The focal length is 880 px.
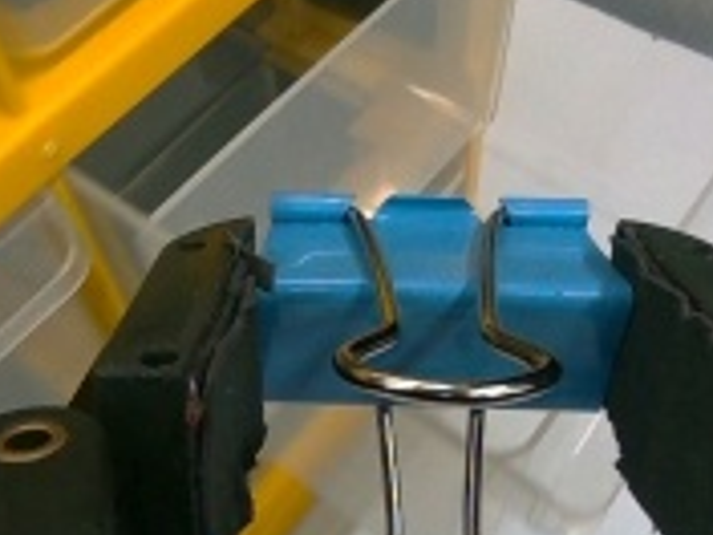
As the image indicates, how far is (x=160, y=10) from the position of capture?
140 mm

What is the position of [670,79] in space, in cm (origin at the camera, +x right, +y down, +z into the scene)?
(14.7, -8.9, 41.3)

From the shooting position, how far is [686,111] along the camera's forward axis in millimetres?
401

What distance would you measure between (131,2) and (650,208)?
285 millimetres

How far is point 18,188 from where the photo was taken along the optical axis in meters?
0.130

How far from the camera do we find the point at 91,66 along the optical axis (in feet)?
0.438

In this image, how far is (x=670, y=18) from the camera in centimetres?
19.3

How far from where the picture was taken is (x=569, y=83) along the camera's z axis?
0.413 metres

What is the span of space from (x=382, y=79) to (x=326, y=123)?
19 millimetres

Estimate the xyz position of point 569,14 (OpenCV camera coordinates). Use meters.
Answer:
(0.106, -0.126, 0.438)

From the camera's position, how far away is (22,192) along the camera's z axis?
0.131 metres

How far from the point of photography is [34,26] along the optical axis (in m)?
0.126

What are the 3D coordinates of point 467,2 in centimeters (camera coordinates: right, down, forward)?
(2.5, -5.9, 19.7)

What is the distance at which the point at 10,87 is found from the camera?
0.404 ft
